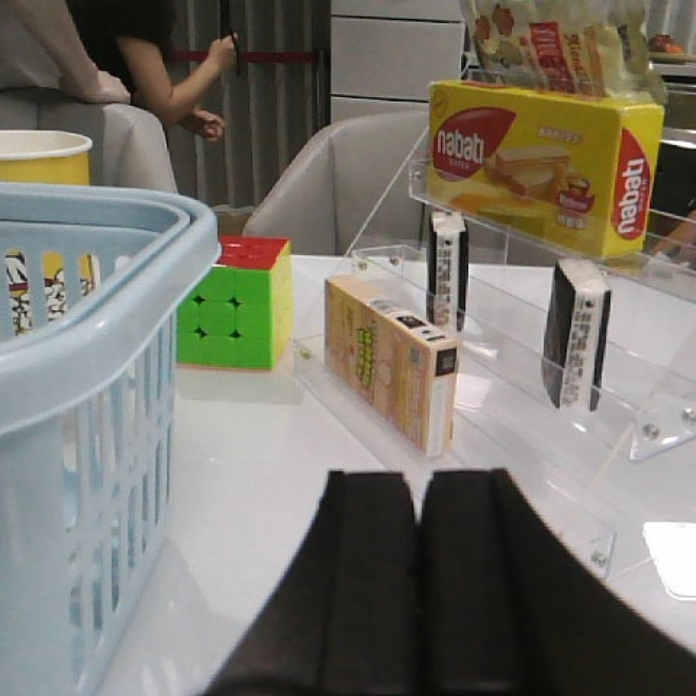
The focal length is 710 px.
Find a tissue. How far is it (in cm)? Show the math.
Pixel: (579, 332)
Edges: (567, 406), (583, 262)
Apparent size = √((583 − 567)² + (406 − 262)²) = 145 px
True size ≈ 8.2 cm
Depth = focal length × true size ÷ apparent size = 710 × 8.2 ÷ 145 = 40.2 cm
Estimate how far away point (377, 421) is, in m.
0.528
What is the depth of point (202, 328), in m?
0.590
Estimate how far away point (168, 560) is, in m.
0.394
